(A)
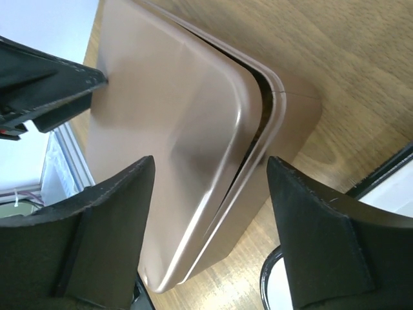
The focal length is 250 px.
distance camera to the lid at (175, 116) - 15.1 centimeters
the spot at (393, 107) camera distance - 13.6 centimeters
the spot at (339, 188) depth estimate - 15.3 centimeters
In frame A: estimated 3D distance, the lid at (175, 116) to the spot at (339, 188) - 10.9 centimeters
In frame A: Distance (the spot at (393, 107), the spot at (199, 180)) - 11.3 centimeters
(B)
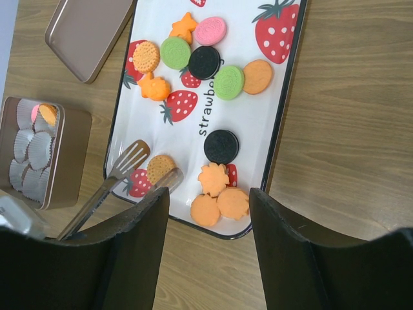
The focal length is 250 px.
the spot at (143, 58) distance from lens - 38.3 centimeters
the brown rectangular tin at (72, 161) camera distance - 43.4 centimeters
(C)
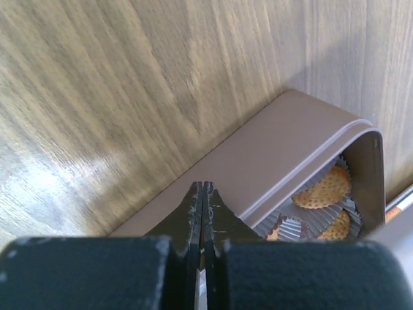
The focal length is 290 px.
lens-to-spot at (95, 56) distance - 12.2 centimeters
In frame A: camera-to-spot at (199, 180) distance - 13.6 centimeters
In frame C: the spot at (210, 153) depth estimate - 18.0 centimeters
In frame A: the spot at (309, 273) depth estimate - 9.0 centimeters
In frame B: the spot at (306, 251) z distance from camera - 6.5 centimeters
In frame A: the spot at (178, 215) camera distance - 15.0 centimeters
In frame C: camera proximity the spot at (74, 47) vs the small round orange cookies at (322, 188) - the spot at (74, 47)
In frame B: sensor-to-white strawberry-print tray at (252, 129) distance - 31.4 centimeters
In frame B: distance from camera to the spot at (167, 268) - 37.0 centimeters
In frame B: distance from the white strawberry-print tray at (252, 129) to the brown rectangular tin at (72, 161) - 31.7 centimeters
